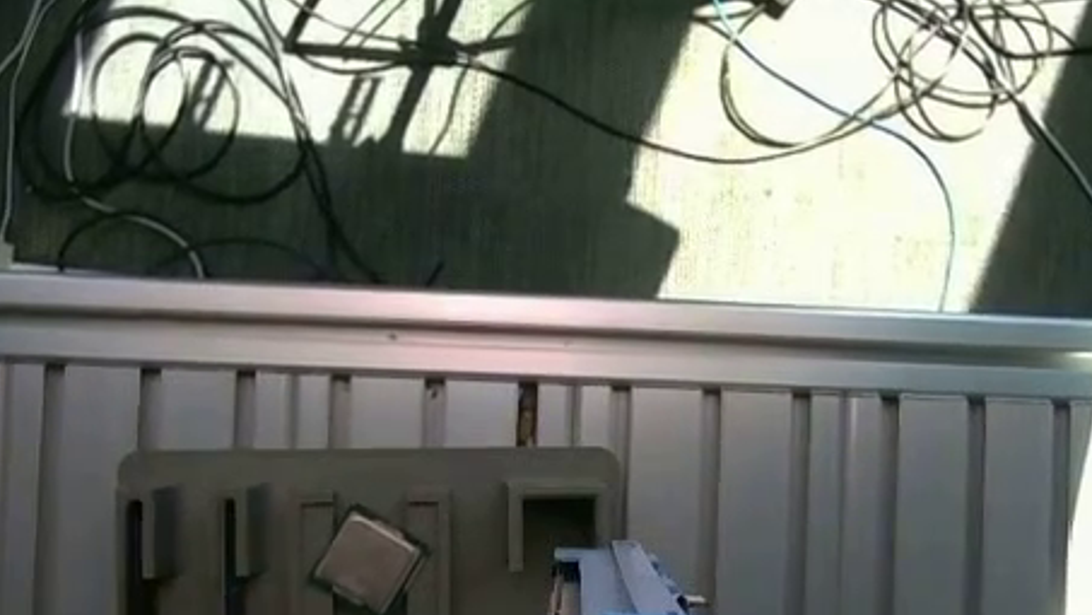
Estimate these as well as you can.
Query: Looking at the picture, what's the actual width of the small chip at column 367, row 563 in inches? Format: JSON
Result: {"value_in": 1.4}
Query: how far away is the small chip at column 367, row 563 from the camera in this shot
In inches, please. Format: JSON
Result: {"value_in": 15.2}
